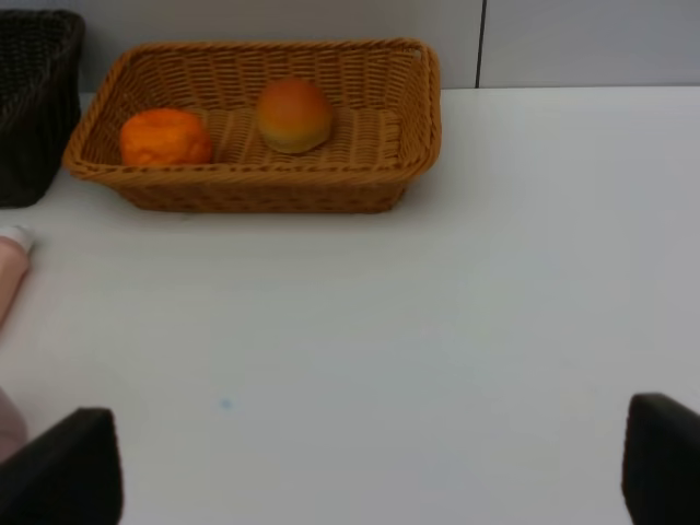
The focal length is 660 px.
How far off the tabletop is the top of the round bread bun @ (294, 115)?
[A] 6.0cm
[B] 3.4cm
[A] 6.0cm
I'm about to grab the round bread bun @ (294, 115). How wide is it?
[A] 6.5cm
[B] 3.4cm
[A] 6.5cm
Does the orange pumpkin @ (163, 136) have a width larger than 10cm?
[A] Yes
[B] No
[B] No
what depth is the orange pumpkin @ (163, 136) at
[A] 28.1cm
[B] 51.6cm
[B] 51.6cm
